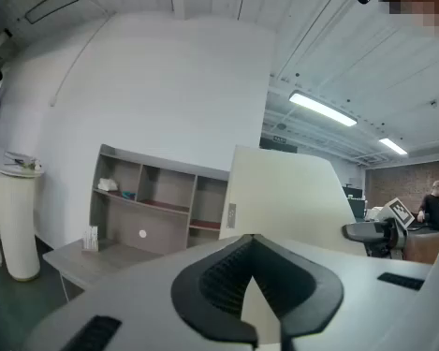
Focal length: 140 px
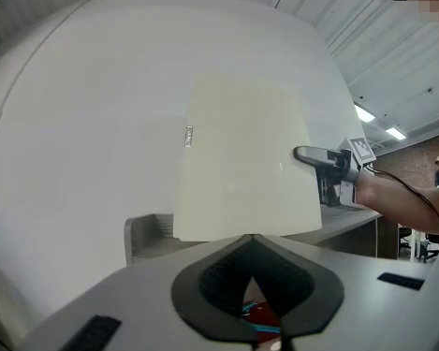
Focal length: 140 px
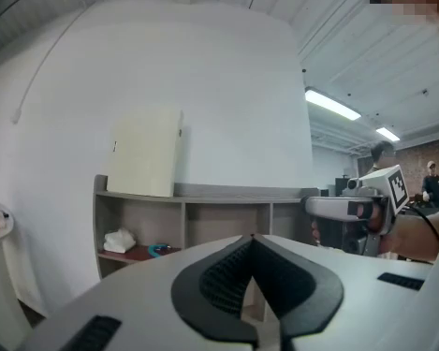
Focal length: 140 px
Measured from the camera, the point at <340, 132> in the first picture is 244.4 cm away.
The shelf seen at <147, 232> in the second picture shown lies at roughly 28.1 cm from the camera.
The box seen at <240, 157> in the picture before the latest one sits 23.2 cm from the camera.
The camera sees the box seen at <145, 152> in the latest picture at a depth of 47.8 cm.
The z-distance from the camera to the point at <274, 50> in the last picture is 72.9 cm.
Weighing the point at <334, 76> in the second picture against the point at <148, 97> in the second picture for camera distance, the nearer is the point at <148, 97> in the second picture.
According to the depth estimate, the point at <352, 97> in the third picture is 153.7 cm from the camera.
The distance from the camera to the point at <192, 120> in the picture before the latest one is 24.1 cm.
